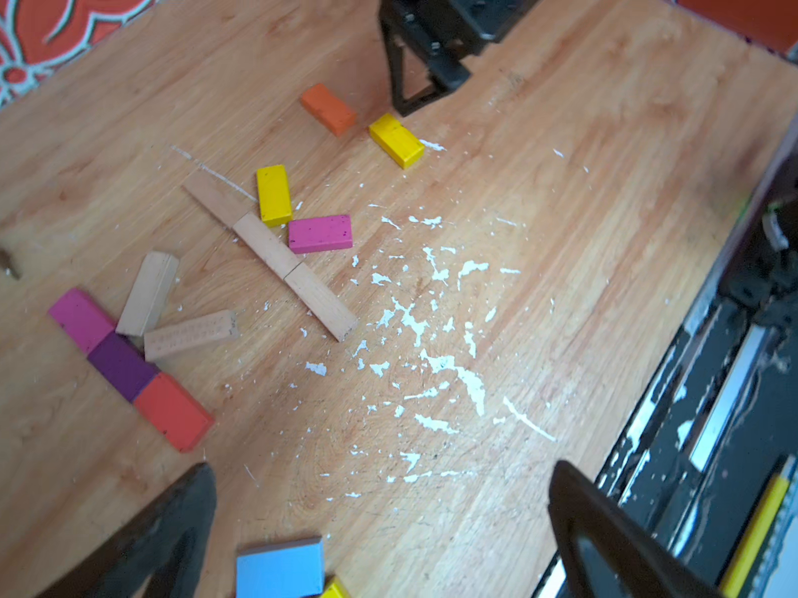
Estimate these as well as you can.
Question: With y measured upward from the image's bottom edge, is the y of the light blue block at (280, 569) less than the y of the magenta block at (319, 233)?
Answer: Yes.

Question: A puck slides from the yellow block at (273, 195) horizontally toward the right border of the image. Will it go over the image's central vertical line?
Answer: Yes.

